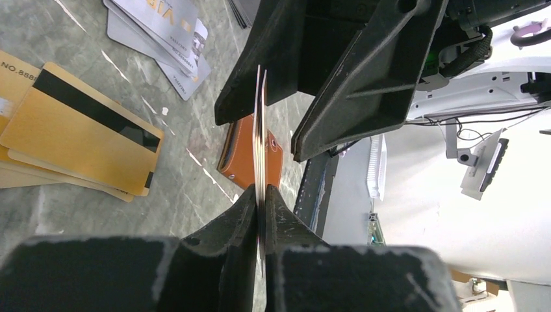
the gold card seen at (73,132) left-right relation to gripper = Left
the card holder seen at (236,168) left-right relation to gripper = Left
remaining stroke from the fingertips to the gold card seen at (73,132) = 3.5 centimeters
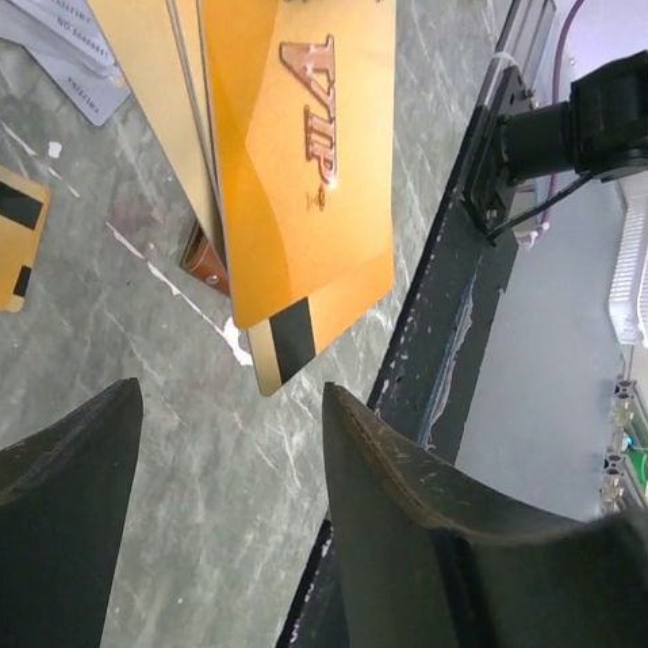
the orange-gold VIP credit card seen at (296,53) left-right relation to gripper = Right
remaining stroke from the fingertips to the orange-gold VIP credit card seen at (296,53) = 2.2 centimeters
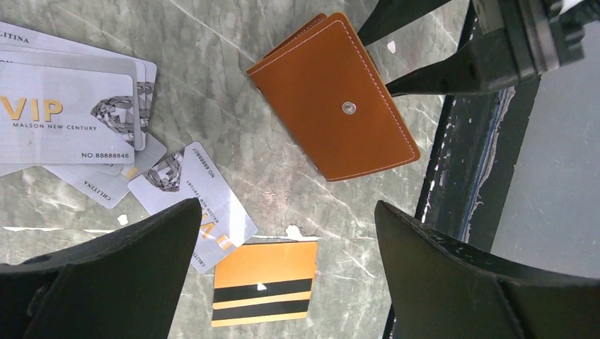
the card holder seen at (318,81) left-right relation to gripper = Right
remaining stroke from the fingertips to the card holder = 8.0 centimeters
